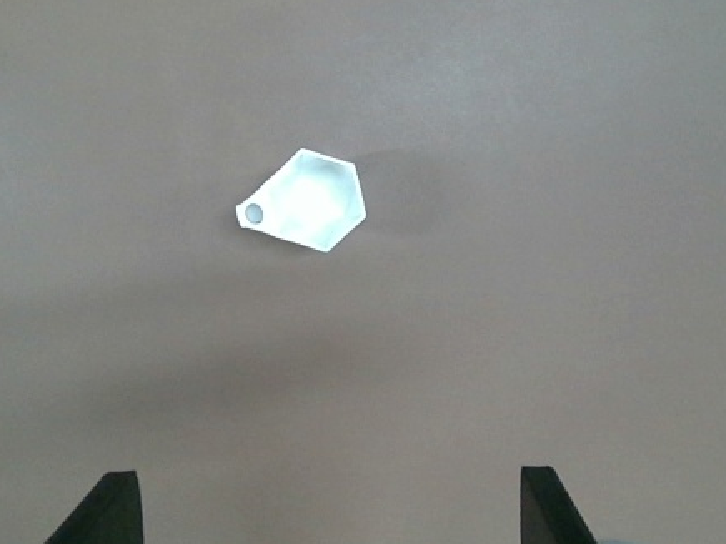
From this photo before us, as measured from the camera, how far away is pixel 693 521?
2.229ft

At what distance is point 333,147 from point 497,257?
0.627 ft

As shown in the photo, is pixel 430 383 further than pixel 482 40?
Yes

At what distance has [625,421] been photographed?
2.165 ft

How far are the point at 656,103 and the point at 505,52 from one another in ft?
0.503

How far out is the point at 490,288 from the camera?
25.05 inches

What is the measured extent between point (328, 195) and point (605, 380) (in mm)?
336

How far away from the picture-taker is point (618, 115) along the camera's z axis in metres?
0.602

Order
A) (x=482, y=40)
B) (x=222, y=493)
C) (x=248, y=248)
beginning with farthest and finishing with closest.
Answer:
(x=222, y=493) → (x=248, y=248) → (x=482, y=40)

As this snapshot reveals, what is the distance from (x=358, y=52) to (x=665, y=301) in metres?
0.387

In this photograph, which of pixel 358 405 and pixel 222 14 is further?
pixel 358 405

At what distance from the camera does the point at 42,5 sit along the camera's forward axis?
1.947ft

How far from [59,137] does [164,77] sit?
11.8 cm

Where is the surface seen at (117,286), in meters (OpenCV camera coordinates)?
(-0.244, 0.015, 0.643)

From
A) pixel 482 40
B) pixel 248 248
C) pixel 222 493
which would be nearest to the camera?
pixel 482 40

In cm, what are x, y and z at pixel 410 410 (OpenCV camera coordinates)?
(4.8, 14.0, 66.2)

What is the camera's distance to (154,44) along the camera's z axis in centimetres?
59.8

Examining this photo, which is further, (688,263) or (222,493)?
(222,493)

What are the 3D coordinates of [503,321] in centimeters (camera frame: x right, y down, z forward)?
(14.0, 4.9, 64.2)

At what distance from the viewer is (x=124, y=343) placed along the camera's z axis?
0.654 m

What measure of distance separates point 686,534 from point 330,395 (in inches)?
16.00

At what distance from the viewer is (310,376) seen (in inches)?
25.88

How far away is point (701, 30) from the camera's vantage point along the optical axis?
23.04 inches
